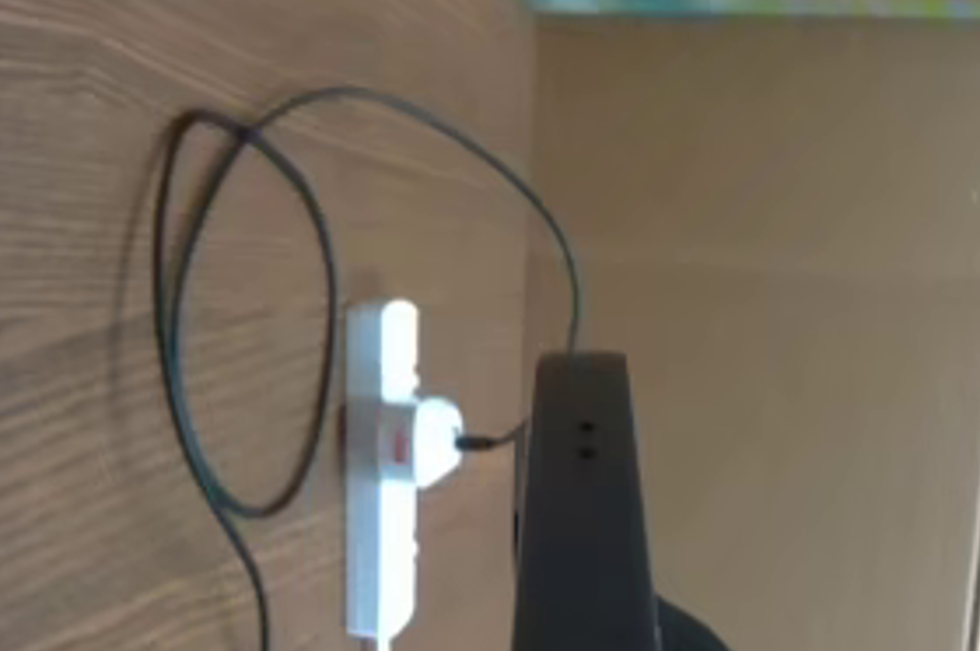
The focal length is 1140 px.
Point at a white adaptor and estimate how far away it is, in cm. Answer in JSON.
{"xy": [400, 432], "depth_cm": 66.4}
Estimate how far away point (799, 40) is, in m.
0.984
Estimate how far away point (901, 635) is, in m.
1.039
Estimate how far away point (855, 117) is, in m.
0.982
